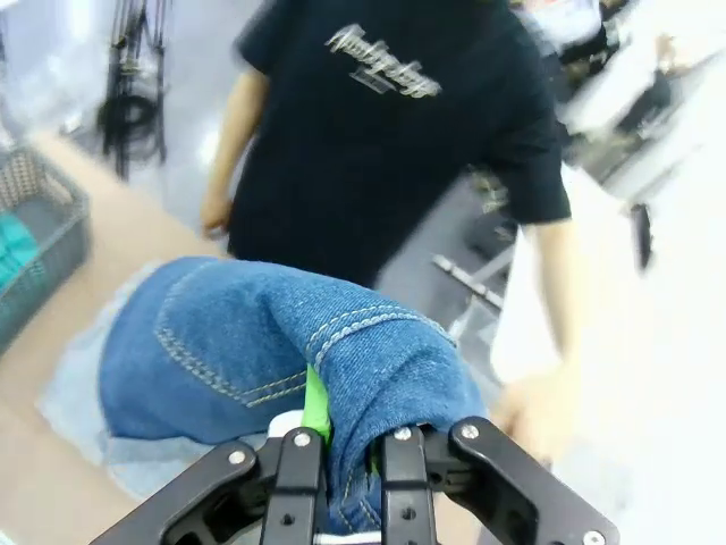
i need the depth for the point at <413, 252>
It's 219 cm away.

Work out how far the point at <338, 175> is from the camera's viewpoint.
The point at <338, 175> sits about 63 cm away.

Less than 300 cm between the lens and the point at <142, 154>? Reply YES or NO.
YES

Could you estimate how far the point at <331, 262> is from the camera?
About 77 cm from the camera.

